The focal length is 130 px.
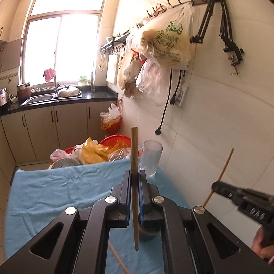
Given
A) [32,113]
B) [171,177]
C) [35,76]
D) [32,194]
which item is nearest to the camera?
[32,194]

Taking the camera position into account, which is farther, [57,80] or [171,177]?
[57,80]

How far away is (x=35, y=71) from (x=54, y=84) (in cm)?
40.4

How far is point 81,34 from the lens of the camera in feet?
4.207

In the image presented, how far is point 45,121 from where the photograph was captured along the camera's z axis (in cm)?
114.1

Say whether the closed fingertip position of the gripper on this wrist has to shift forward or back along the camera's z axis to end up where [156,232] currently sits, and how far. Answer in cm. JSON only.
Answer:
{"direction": "forward", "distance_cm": 12.6}

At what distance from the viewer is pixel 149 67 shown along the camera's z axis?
58.8 cm

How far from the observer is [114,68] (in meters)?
1.308

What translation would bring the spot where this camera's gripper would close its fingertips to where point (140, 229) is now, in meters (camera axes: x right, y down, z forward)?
(0.012, 0.195, 0.136)

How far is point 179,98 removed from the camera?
578 mm

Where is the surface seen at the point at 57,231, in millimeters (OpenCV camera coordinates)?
(-40, 47, 43)

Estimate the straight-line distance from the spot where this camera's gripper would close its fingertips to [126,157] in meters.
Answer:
0.768

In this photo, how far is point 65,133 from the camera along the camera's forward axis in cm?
131.8

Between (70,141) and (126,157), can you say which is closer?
(126,157)

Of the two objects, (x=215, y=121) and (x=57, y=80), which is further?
(x=57, y=80)

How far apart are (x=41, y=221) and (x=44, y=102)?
3.992 ft

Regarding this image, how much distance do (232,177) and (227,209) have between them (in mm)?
142

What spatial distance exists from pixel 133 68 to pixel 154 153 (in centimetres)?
63.7

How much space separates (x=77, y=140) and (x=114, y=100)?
647 mm

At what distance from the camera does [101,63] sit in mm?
1511

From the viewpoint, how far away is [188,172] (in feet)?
1.922

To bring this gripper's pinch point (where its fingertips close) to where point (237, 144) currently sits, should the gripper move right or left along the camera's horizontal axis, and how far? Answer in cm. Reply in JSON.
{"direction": "right", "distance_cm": 35.7}

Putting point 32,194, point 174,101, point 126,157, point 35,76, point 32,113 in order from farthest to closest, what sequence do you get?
point 35,76 > point 32,113 > point 126,157 > point 174,101 > point 32,194

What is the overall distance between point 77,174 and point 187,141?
522mm

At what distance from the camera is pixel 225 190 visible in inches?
5.76

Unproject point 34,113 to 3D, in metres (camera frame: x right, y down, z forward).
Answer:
(-1.079, -0.255, 1.037)

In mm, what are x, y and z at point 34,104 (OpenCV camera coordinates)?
(-1076, -359, 1023)
